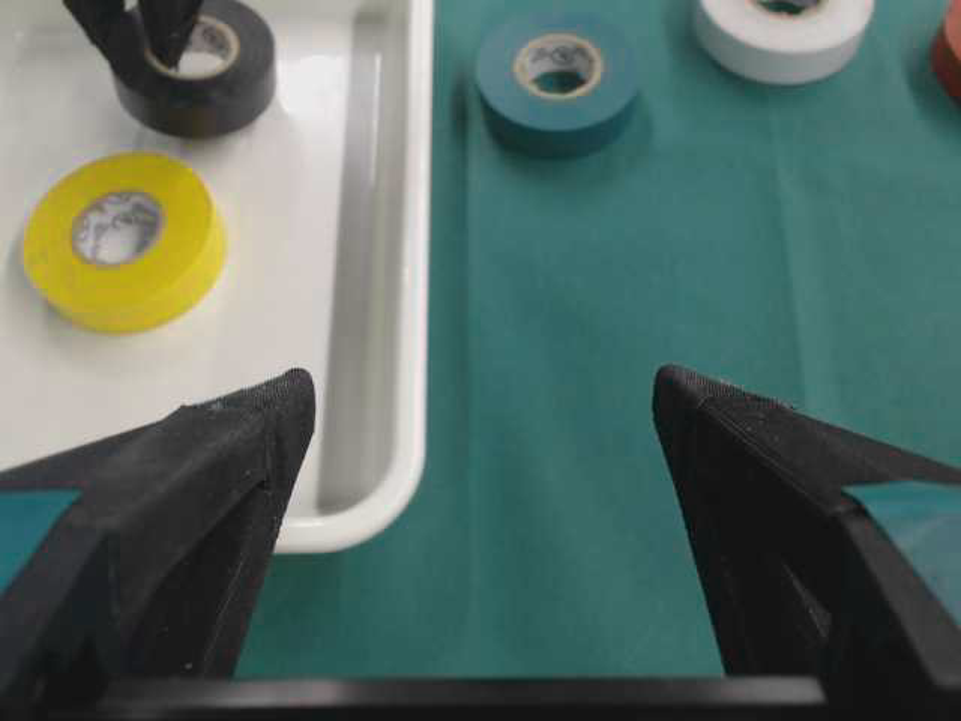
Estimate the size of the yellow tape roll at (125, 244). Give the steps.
Actual size: about 7.3 cm
Edge pixels: (38, 287), (212, 201)
Size in pixels = sqrt((212 - 38)^2 + (287 - 201)^2) = 194 px
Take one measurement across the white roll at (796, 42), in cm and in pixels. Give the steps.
Actual size: about 6.7 cm
Edge pixels: (701, 42), (859, 42)
Size in pixels = 859 - 701 = 158 px
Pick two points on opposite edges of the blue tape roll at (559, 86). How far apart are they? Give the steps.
Actual size: about 6.8 cm
Edge pixels: (478, 85), (638, 85)
Size in pixels = 638 - 478 = 160 px
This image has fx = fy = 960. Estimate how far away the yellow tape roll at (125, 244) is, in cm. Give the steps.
Distance from the camera = focal length * actual size / size in pixels = 960 * 7.3 / 194 = 36.1 cm
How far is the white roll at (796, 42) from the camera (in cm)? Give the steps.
Distance from the camera = focal length * actual size / size in pixels = 960 * 6.7 / 158 = 40.7 cm
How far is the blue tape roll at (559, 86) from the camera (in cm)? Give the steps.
Distance from the camera = focal length * actual size / size in pixels = 960 * 6.8 / 160 = 40.8 cm
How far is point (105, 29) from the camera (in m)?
0.371
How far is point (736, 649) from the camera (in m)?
0.128
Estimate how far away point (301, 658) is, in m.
0.313
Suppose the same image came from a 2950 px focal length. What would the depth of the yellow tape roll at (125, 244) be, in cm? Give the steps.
Distance from the camera = focal length * actual size / size in pixels = 2950 * 7.3 / 194 = 111.0 cm
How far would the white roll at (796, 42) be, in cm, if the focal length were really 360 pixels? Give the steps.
Distance from the camera = focal length * actual size / size in pixels = 360 * 6.7 / 158 = 15.3 cm
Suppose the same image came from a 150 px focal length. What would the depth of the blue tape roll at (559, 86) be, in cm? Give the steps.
Distance from the camera = focal length * actual size / size in pixels = 150 * 6.8 / 160 = 6.4 cm
